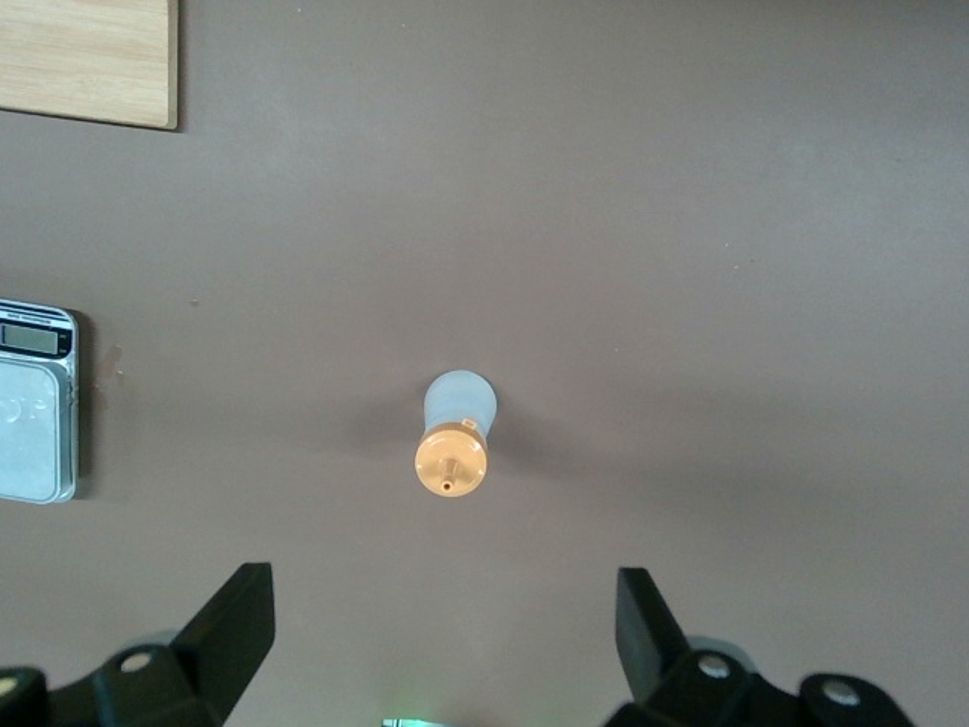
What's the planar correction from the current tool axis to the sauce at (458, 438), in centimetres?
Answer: Shift 0.9 centimetres left and 2.3 centimetres down.
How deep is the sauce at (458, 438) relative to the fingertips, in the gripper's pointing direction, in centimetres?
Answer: The sauce at (458, 438): 26.1 centimetres.
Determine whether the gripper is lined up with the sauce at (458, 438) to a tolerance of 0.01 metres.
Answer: nope
